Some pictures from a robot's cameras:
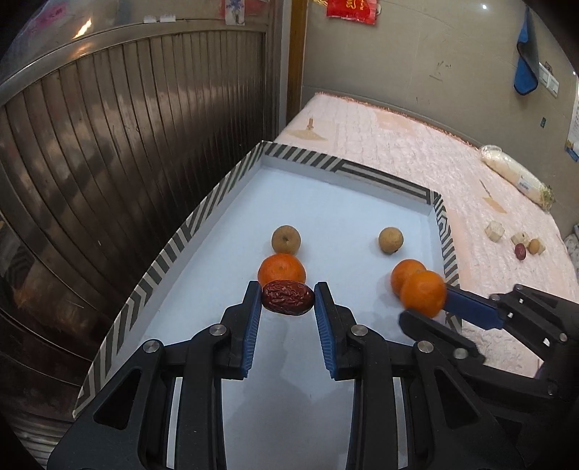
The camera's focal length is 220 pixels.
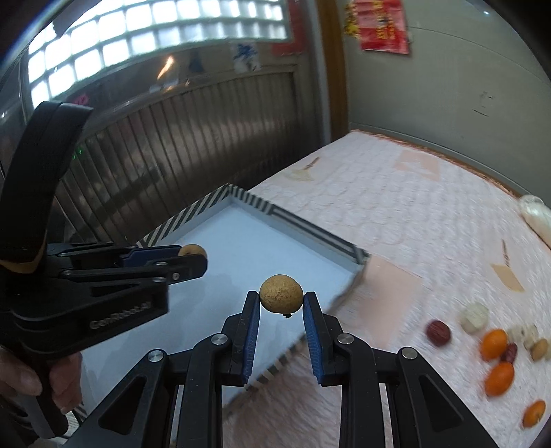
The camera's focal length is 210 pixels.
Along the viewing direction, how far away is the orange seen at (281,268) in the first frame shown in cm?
The orange seen at (281,268) in the first frame shown sits about 14.6 cm away.
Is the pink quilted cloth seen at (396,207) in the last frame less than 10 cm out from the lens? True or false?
false
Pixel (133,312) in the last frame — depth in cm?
7.4 cm or so.
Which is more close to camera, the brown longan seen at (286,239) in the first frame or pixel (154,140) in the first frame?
The brown longan seen at (286,239) in the first frame is closer to the camera.
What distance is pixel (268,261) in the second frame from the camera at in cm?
Looks like 22.8 cm.
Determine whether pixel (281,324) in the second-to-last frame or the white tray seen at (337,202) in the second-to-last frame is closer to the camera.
That would be pixel (281,324) in the second-to-last frame.
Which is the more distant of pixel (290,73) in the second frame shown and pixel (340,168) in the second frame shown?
Probably pixel (290,73) in the second frame shown.
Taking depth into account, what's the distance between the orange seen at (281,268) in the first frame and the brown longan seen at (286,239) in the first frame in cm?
Estimated: 3.1 cm.
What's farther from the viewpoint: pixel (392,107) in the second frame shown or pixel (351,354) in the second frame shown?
Pixel (392,107) in the second frame shown is further away.
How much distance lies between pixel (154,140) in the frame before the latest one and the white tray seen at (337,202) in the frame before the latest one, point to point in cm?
The distance is about 25.6 cm.
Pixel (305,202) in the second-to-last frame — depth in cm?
About 22.9 cm.
